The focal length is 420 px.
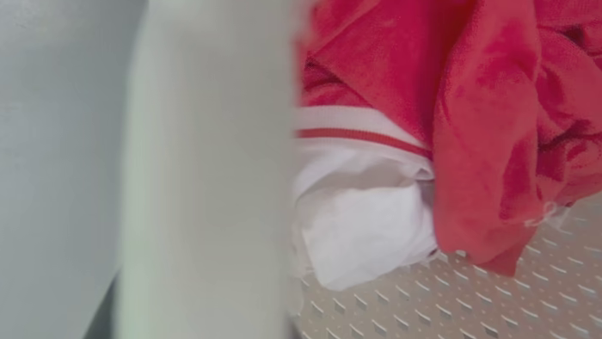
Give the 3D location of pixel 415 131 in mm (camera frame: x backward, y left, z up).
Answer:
(-180, -44, 15)

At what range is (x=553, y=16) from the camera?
19.6cm

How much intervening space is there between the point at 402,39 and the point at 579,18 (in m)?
0.079

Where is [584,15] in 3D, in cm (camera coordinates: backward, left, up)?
(-19.7, -11.3, 6.2)

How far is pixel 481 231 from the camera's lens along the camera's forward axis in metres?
0.197

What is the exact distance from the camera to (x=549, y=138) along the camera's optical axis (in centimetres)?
22.4

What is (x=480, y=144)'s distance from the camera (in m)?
0.176

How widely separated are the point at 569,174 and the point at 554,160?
0.023m

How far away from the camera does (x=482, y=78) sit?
170 mm

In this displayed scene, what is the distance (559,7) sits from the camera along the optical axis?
19.5cm

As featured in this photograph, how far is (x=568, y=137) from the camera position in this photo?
0.229 m

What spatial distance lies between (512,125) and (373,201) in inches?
2.21

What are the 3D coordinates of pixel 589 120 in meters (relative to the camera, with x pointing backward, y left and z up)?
(-0.224, -0.130, 0.022)

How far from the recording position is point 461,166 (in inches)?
7.07

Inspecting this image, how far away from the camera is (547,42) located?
200mm

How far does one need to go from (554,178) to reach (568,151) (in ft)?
0.065
